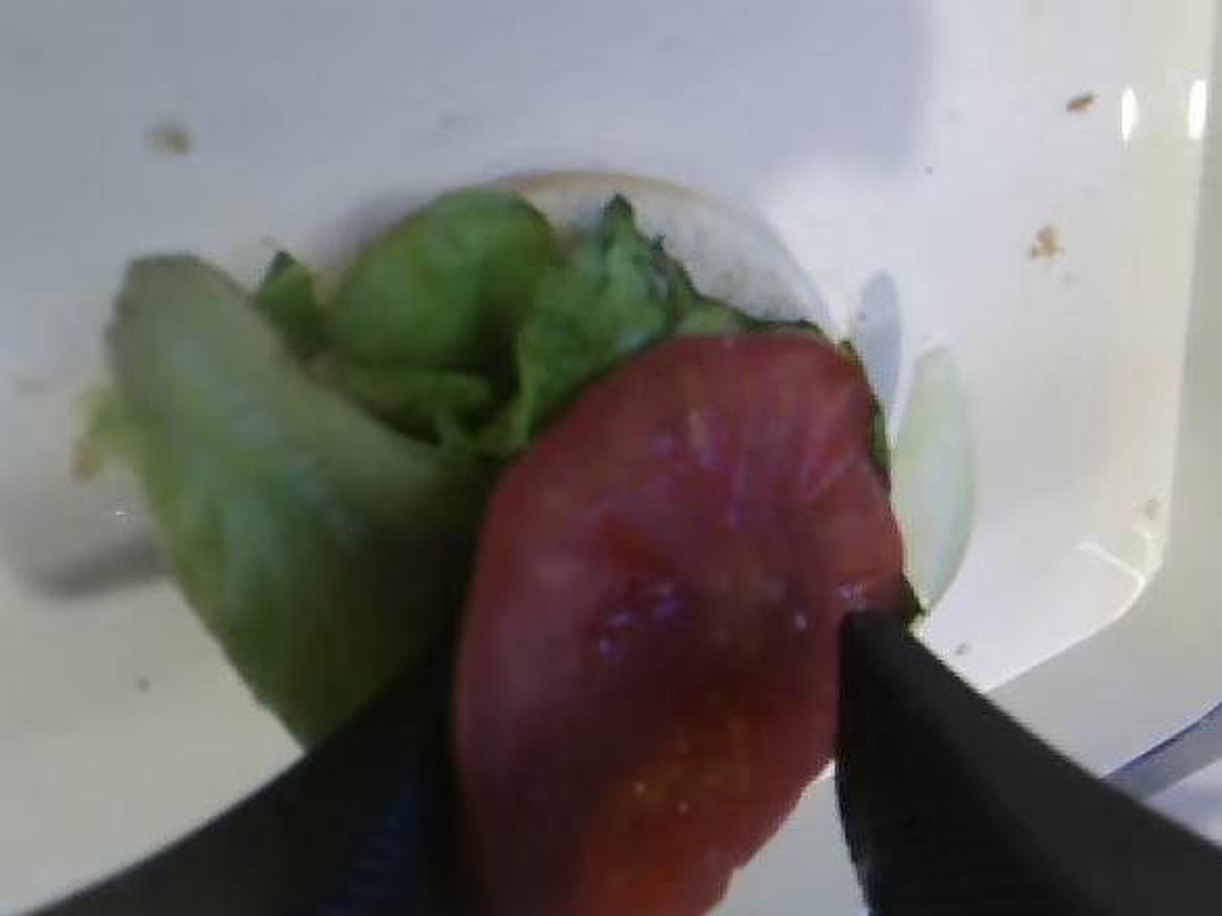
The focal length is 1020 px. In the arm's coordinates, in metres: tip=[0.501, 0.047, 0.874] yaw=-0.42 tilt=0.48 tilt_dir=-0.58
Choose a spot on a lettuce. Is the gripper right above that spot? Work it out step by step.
Lettuce: at (250, 523)
Spot straight below the gripper: (677, 687)
Gap right in the image ≈ -0.041 m
Gap up in the image ≈ 0.029 m
Image right, in the arm's axes = (cos(yaw), sin(yaw)) = (cos(-0.42), sin(-0.42)) = (0.913, -0.408)
Image up, in the arm's axes = (-sin(yaw), cos(yaw)) = (0.408, 0.913)
Move = gap right × image right + gap up × image up = -0.041 × (0.913, -0.408) + 0.029 × (0.408, 0.913) = (-0.026, 0.043) m
New position = tip + move = (0.501, 0.047) + (-0.026, 0.043) = (0.475, 0.090) m
Distance to move = √((-0.026)² + 0.043²) = 0.050 m
Lined up (within 0.02 m)? 0.050 ≥ 0.02, so no
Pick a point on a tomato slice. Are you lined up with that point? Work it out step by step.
Tomato slice: at (667, 625)
Spot straight below the gripper: (677, 687)
Gap right in the image ≈ -0.007 m
Gap up in the image ≈ 0.018 m
Image right, in the arm's axes = (cos(yaw), sin(yaw)) = (cos(-0.42), sin(-0.42)) = (0.913, -0.408)
Image up, in the arm's axes = (-sin(yaw), cos(yaw)) = (0.408, 0.913)
Move = gap right × image right + gap up × image up = -0.007 × (0.913, -0.408) + 0.018 × (0.408, 0.913) = (0.001, 0.019) m
New position = tip + move = (0.501, 0.047) + (0.001, 0.019) = (0.502, 0.066) m
Distance to move = √(0.001² + 0.019²) = 0.019 m
Lined up (within 0.02 m)? 0.019 < 0.02, so yes
